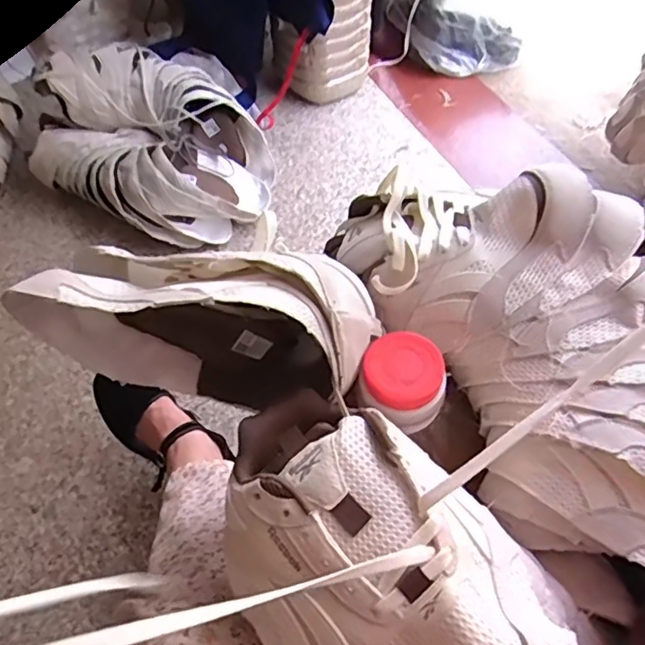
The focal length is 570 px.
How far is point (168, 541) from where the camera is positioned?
19.35 inches

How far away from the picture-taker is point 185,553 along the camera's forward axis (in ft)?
1.442

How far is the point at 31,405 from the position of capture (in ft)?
2.815

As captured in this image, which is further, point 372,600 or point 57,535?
point 57,535

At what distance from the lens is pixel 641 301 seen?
402 millimetres

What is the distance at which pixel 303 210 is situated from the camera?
109.4 cm

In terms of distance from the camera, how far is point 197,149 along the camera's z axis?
3.439 ft

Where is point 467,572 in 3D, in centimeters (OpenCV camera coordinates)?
(7.7, 13.3, 30.2)

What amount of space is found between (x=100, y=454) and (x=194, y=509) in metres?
0.349

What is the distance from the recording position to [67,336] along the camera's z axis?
1.385 ft

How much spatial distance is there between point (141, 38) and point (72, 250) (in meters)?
0.697

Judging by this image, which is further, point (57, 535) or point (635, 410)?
point (57, 535)

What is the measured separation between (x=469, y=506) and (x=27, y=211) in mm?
1061

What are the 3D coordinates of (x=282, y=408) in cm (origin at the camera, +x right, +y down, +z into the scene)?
(-2.7, 5.9, 38.7)

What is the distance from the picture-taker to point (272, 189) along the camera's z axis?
112.0cm

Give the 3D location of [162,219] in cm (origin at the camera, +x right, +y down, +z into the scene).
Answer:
(-27.4, -17.6, 97.6)

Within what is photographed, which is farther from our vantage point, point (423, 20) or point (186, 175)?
point (423, 20)

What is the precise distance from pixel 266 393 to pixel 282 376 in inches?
0.83

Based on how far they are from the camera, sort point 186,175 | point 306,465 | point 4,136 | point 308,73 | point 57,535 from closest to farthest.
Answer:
point 306,465, point 57,535, point 186,175, point 4,136, point 308,73

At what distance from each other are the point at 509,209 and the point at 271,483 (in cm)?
27.1

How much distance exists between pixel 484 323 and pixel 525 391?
5.7 centimetres

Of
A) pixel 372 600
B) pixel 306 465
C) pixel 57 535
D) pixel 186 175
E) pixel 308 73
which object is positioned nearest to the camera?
pixel 372 600

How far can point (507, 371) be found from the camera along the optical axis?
1.349 ft
